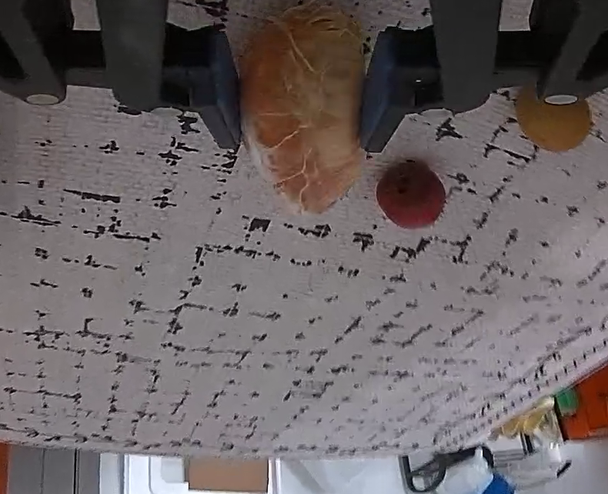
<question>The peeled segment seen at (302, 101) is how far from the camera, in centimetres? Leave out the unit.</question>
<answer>12.5</answer>
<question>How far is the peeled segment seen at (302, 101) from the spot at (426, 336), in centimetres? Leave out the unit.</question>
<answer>22.3</answer>
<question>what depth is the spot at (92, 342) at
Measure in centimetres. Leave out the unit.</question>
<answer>28.2</answer>
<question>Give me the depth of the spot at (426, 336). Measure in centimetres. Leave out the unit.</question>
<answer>32.0</answer>
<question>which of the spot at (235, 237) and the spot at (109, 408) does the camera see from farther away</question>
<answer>spot at (109, 408)</answer>
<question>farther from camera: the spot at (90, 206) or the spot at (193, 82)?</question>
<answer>spot at (90, 206)</answer>
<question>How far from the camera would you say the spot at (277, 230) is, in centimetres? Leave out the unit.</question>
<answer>23.0</answer>
